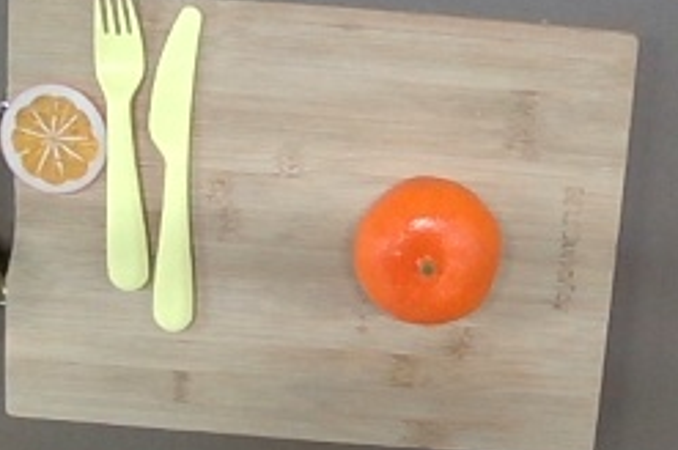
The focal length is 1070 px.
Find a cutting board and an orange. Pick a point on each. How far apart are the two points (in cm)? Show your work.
Cutting board: at (322, 108), depth: about 56.5 cm
Orange: at (426, 248), depth: about 52.3 cm
Difference across the image: about 9.1 cm
Depth difference = 56.5 - 52.3 = 4.2 cm
Distance = sqrt(difference across the image^2 + depth difference^2) = sqrt(9.1^2 + 4.2^2) = 10.0 cm
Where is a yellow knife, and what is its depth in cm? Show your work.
Position in the image: (171, 97)
Edges: (168, 330), (177, 17)
Apparent span = sqrt((177 - 168)^2 + (330 - 17)^2) = 313 px
Actual span: about 16.9 cm
Depth = focal length * actual span / apparent span = 1070 * 16.9 / 313 = 57.8 cm
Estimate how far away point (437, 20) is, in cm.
55.9
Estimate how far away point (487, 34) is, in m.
0.560
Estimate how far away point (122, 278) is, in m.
0.574
